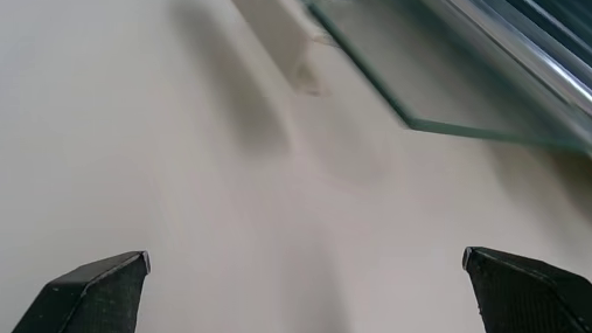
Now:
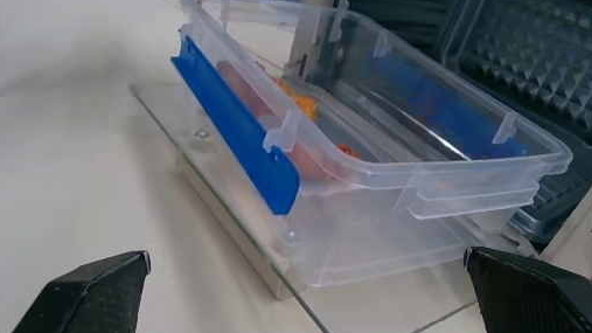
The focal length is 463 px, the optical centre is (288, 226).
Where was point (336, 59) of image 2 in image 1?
out of view
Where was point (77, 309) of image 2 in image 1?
on the gripper
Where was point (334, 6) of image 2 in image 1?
out of view
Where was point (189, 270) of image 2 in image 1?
[170, 122]
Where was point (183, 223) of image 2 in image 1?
[175, 71]
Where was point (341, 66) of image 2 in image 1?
out of view
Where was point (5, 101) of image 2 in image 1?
out of view
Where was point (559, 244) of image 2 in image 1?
out of view
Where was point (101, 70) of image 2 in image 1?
out of view
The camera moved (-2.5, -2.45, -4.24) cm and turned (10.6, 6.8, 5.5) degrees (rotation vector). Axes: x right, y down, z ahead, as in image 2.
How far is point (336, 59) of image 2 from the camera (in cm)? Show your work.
Same point in image 1: out of view, so can't triangulate
Depth by eye ≈ 39.1 cm
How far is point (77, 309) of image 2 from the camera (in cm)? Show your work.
Same point in image 1: it moves with the camera, so can't triangulate
Depth by eye ≈ 6.8 cm
